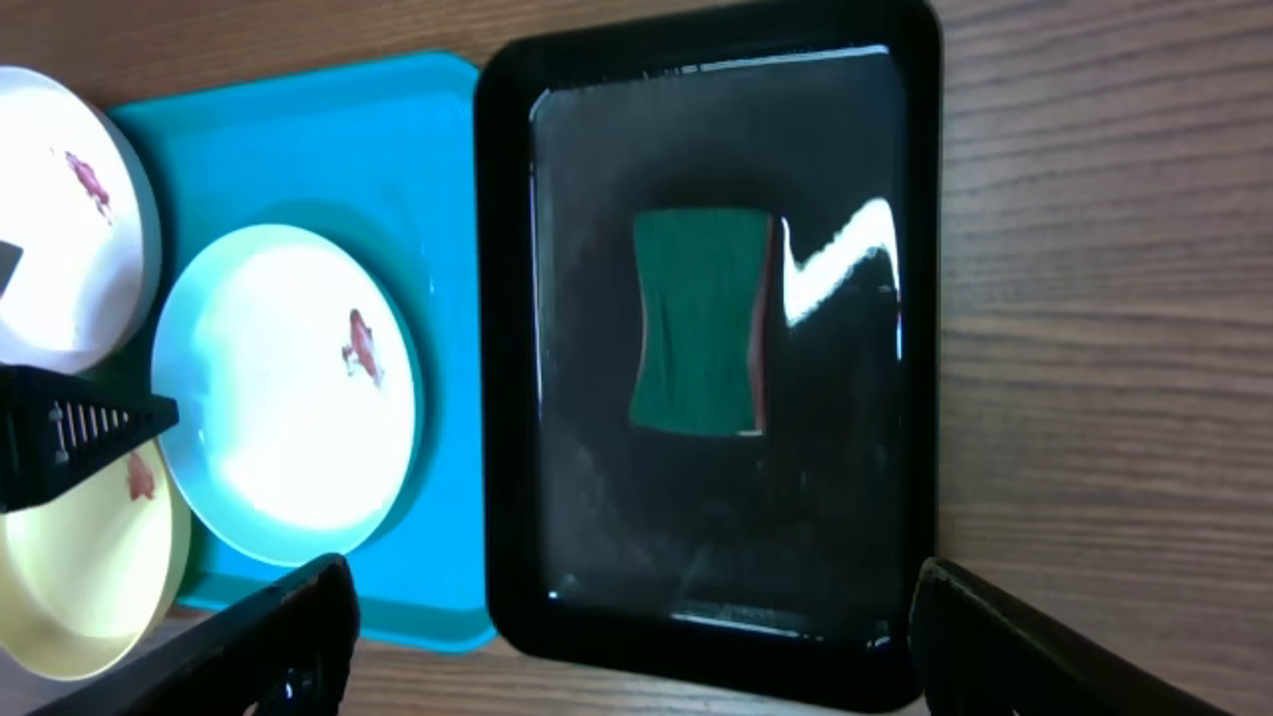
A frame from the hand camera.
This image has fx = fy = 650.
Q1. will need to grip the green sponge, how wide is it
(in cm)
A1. 4.9 centimeters

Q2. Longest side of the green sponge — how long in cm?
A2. 9.2 centimeters

